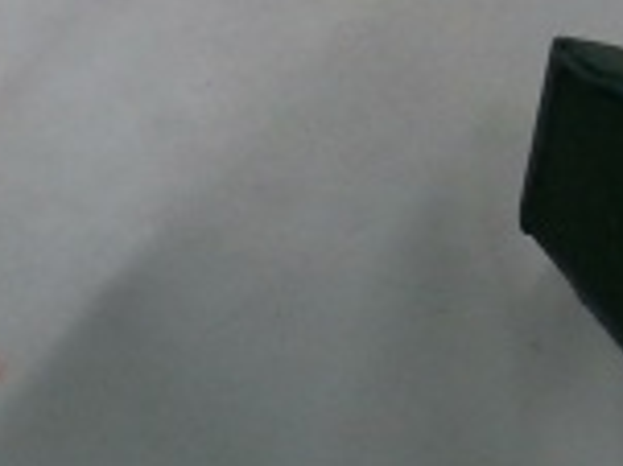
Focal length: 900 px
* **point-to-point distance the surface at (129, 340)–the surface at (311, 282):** 24 millimetres
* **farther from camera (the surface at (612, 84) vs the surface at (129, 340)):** the surface at (129, 340)
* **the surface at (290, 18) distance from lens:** 131 millimetres
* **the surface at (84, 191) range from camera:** 123 millimetres
